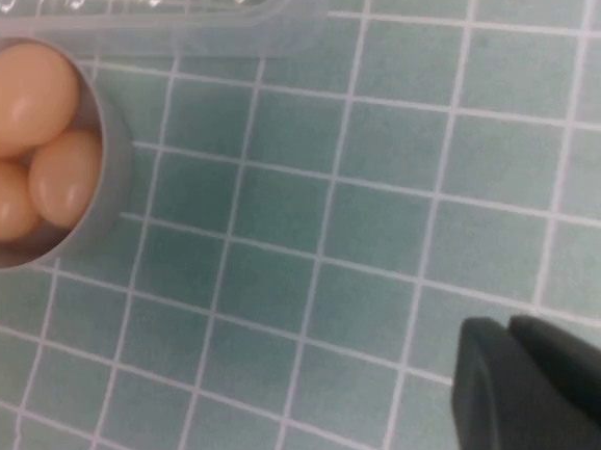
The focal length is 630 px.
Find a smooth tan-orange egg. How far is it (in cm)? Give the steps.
Location: (63, 175)
Opposite edges: (51, 222), (75, 129)
Apparent span = sqrt((75 - 51)**2 + (222 - 129)**2) = 96 px
Physical span ~ 4.8 cm
Distance = focal length * physical span / apparent span = 630 * 4.8 / 96 = 31.5 cm
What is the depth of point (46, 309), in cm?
34.8
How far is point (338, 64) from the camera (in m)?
0.30
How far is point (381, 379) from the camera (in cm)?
28.4
